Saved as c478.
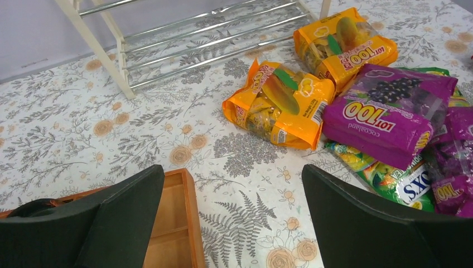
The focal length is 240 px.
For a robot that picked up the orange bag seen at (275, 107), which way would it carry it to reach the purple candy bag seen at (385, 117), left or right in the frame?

right

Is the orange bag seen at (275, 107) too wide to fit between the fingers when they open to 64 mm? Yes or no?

yes

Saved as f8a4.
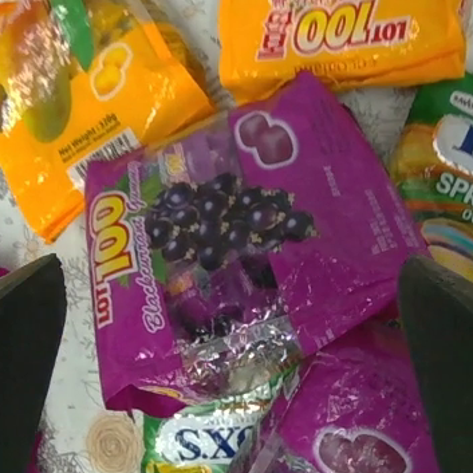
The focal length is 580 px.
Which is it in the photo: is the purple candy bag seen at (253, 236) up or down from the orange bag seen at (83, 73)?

down

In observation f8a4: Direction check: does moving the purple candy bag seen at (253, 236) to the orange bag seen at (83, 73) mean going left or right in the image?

left

